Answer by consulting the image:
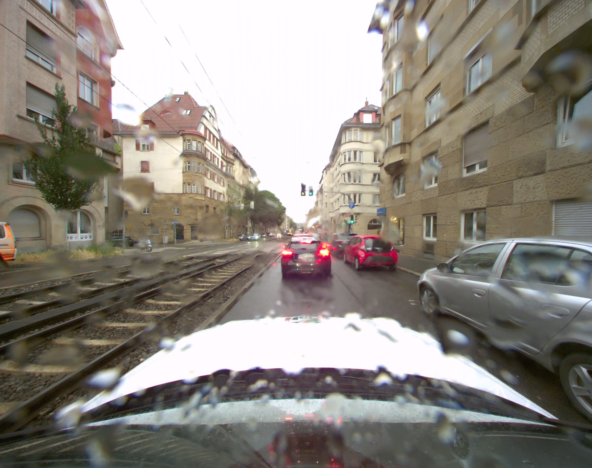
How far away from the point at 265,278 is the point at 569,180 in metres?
8.71

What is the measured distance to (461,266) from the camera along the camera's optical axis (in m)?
3.49

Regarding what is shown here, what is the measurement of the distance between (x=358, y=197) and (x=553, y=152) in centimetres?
2793

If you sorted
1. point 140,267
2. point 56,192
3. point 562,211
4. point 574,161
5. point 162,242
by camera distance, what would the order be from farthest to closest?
point 162,242
point 56,192
point 140,267
point 562,211
point 574,161

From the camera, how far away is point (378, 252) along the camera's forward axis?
29.1 feet

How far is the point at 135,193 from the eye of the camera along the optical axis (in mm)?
34238

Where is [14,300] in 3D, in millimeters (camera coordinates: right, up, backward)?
(-6764, -1583, -5243)

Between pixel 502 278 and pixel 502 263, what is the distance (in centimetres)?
26

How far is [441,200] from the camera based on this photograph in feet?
35.1

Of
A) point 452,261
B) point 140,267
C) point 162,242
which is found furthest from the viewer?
point 162,242

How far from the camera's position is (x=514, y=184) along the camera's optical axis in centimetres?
704

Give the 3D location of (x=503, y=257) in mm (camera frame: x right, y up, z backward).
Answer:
(2444, -297, -2659)

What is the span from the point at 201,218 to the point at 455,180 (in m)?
34.8

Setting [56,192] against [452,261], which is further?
[56,192]

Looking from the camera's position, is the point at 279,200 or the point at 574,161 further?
the point at 279,200

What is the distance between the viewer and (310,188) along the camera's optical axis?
854 inches

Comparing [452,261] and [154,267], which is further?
[154,267]

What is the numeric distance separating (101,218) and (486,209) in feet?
81.9

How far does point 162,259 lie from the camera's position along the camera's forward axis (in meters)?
12.9

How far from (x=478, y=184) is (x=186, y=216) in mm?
35618

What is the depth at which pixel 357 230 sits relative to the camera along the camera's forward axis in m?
34.1

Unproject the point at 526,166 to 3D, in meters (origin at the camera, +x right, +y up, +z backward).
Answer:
(6.81, 1.98, -6.66)

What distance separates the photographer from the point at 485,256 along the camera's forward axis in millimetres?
2965
